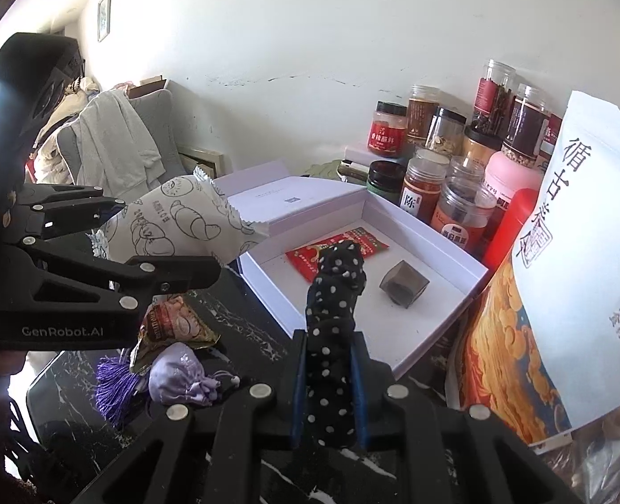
**At which pixel can you see the purple tassel, and how far away, in inches? Not visible? Then just say 'not visible'.**
(113,381), 8.3 inches

**How far from the camera would you say the red sachet at (303,261) is? Not visible? Then just say 'not visible'.**
14.2 inches.

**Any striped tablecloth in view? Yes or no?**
No.

